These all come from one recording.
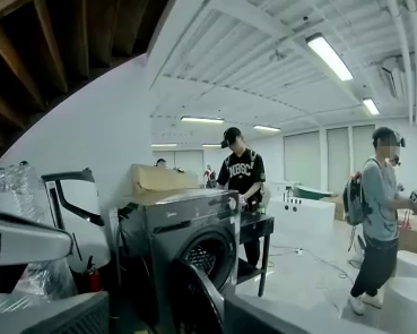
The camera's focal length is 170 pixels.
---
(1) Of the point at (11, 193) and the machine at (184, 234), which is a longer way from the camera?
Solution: The machine at (184, 234)
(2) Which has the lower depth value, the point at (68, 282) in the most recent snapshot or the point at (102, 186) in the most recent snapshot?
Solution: The point at (68, 282) in the most recent snapshot
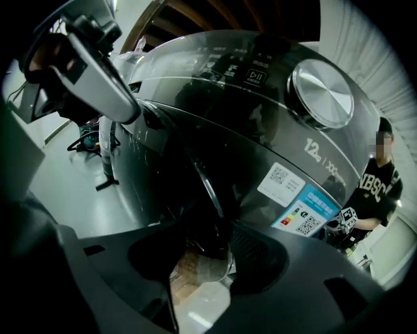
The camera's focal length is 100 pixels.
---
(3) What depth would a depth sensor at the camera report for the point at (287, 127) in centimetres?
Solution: 6.3 cm
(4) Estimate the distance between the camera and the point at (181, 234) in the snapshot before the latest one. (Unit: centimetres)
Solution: 68.8 cm
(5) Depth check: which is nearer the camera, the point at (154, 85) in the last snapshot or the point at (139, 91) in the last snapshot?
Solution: The point at (154, 85) in the last snapshot
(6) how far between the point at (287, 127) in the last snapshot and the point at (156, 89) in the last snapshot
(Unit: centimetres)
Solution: 17.6 cm
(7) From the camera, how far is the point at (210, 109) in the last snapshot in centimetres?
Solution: 8.8 cm
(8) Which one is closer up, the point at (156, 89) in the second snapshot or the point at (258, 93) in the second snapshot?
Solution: The point at (258, 93) in the second snapshot
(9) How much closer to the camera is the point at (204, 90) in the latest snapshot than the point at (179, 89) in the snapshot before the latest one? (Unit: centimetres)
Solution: 315.1 cm
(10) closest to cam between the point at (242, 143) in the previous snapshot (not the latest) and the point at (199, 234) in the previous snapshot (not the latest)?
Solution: The point at (199, 234) in the previous snapshot (not the latest)
